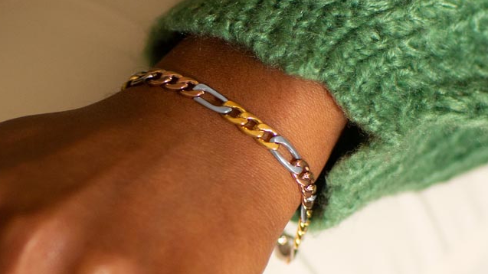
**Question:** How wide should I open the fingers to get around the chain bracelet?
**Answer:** approximately 0.2 in

